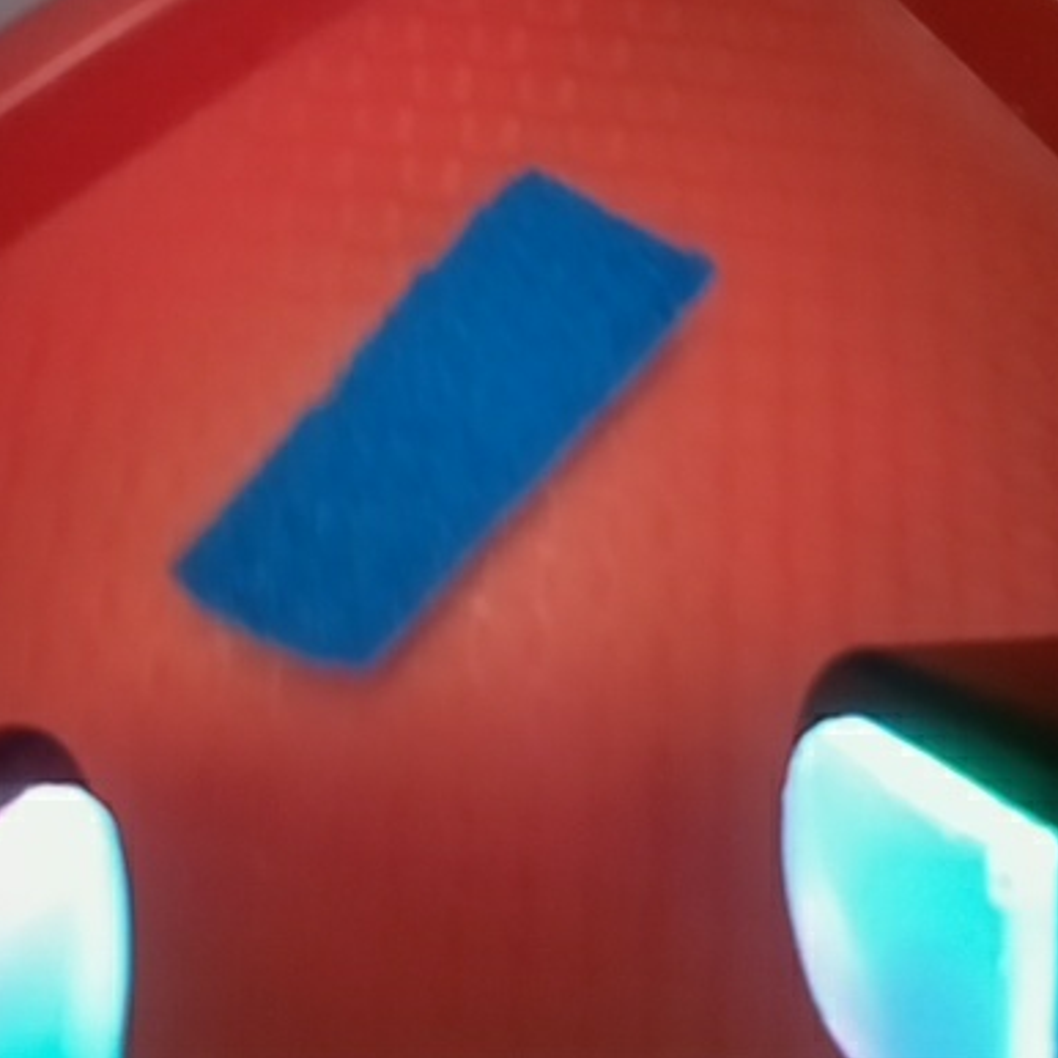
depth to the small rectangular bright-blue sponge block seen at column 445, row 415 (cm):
12
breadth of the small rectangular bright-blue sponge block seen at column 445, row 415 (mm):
29
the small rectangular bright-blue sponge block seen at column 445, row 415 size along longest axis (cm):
7
